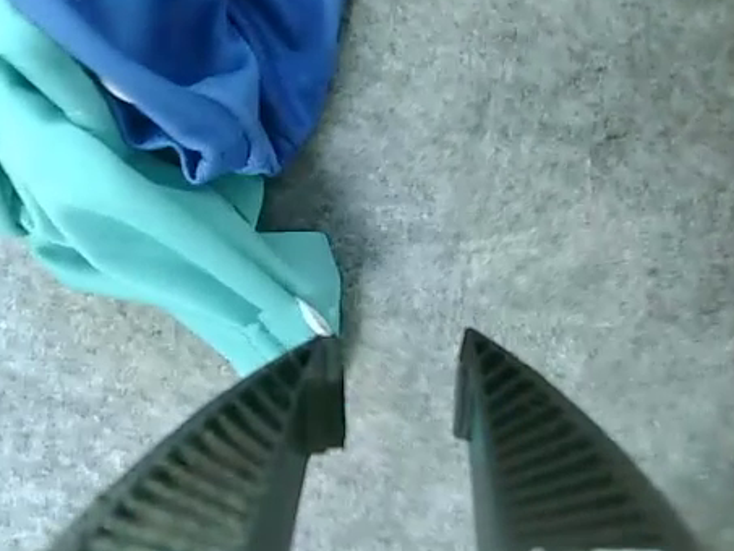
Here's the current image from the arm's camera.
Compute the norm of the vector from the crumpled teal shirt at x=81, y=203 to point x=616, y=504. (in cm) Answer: 13.7 centimeters.
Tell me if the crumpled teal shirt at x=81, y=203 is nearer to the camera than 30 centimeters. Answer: Yes.
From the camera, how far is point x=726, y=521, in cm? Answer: 24.6 centimeters.
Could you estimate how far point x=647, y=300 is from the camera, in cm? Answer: 23.6 centimeters.
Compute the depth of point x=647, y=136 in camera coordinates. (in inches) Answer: 8.9 inches.
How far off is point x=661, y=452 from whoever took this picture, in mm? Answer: 245 millimeters.
